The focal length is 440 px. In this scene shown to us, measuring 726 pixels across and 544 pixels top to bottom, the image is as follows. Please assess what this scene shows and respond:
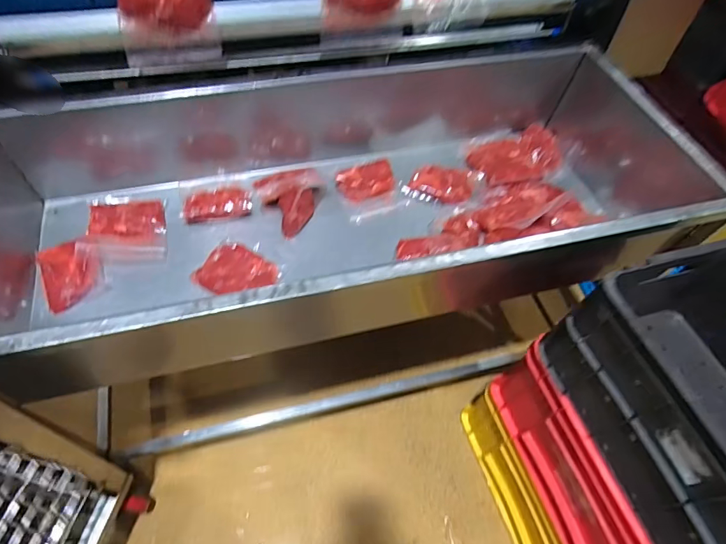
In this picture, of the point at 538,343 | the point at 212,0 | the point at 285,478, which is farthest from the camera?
the point at 285,478

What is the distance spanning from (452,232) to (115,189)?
78.2 cm

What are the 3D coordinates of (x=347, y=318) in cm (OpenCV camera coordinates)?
(-5.3, 15.0, 142.3)

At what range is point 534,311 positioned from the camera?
1387 millimetres

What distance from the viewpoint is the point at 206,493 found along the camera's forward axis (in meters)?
1.110

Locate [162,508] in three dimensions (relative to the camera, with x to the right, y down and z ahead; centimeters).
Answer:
(-50.9, 60.1, 108.2)

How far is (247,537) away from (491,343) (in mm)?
916

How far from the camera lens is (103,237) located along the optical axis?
866 millimetres

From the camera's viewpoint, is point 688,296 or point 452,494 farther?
point 452,494

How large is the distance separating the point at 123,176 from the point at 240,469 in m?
0.795

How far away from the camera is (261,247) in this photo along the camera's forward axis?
923mm

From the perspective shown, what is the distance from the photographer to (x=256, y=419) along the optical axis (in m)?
1.149

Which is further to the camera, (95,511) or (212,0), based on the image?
(95,511)

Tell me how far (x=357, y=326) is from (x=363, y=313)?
48mm

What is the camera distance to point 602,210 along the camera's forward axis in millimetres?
1096

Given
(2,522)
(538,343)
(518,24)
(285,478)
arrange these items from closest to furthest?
1. (2,522)
2. (538,343)
3. (518,24)
4. (285,478)

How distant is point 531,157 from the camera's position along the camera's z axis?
1180 mm

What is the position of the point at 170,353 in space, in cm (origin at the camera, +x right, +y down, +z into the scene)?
(-57.4, 24.2, 127.0)

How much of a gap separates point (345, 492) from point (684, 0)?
4.852ft

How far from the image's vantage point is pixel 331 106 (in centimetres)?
111.9

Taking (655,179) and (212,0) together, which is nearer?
(212,0)

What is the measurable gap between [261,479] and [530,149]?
44.13 inches

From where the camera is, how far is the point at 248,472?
113.9 centimetres
